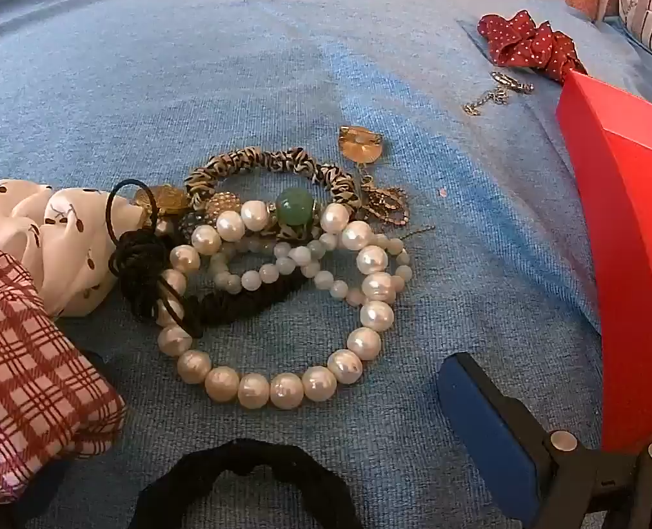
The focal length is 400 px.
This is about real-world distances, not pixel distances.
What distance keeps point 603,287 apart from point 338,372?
0.114 m

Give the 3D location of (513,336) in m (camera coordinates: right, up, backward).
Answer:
(0.064, -0.025, -0.123)

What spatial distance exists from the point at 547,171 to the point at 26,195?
238mm

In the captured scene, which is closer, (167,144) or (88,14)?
(167,144)

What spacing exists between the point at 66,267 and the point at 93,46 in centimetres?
24.7

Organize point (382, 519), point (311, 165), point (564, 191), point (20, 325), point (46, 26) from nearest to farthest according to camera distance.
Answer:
point (20, 325)
point (382, 519)
point (311, 165)
point (564, 191)
point (46, 26)

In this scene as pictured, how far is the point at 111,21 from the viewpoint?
0.267 m

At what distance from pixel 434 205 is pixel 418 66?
13.5cm

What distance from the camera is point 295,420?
100 millimetres

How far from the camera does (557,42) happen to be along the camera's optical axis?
0.797 feet

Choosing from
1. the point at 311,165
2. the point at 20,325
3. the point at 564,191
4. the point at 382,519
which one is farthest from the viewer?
the point at 564,191

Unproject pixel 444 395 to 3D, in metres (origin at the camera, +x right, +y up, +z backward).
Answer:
(0.034, -0.037, -0.104)

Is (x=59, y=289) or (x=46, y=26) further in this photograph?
(x=46, y=26)

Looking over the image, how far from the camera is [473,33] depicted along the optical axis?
294 millimetres

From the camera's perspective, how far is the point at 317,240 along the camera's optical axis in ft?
0.397

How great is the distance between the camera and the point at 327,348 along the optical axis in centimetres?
11.4

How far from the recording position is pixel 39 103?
183mm

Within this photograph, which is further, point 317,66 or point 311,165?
point 317,66

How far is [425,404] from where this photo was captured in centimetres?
10.6

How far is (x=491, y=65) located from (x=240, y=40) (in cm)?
18.7

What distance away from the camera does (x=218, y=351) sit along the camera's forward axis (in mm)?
110

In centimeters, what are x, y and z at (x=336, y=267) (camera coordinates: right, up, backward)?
(0.4, -0.1, -12.8)
